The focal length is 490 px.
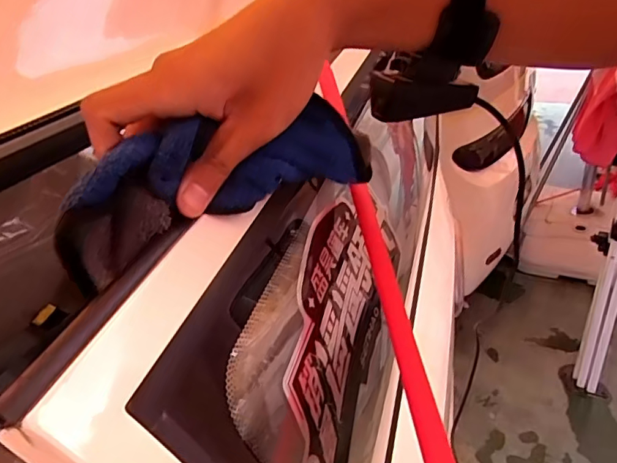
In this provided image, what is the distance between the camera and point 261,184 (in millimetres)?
264

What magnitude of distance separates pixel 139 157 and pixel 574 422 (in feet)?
6.556

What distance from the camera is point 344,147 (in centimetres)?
28.5

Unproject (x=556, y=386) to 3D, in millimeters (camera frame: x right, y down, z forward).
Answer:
(1075, 669, 2114)

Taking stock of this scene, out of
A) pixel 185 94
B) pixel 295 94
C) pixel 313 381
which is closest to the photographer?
pixel 185 94

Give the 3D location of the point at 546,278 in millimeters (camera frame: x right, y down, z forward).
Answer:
(1200, 239, 2463)

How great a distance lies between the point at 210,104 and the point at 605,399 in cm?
207.1

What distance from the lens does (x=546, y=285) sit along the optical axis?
242.5 centimetres

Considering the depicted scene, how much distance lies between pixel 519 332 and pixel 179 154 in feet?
7.520

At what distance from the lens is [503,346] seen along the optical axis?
85.46 inches

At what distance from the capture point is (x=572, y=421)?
1.768 meters

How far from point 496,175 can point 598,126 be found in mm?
910

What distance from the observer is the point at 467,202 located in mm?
1914

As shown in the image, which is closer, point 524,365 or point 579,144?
point 524,365

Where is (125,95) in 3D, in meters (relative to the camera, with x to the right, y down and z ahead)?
(-0.085, -0.063, 0.227)

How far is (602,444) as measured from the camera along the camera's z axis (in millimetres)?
1677

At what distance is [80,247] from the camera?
0.737ft

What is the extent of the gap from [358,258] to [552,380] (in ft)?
6.841

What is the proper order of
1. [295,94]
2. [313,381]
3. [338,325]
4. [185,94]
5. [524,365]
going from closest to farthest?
[185,94] < [295,94] < [313,381] < [338,325] < [524,365]

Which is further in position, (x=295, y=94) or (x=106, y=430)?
(x=295, y=94)

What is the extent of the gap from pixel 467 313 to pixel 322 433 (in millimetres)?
2164

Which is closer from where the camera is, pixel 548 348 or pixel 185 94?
pixel 185 94

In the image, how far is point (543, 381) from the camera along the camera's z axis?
83.28 inches
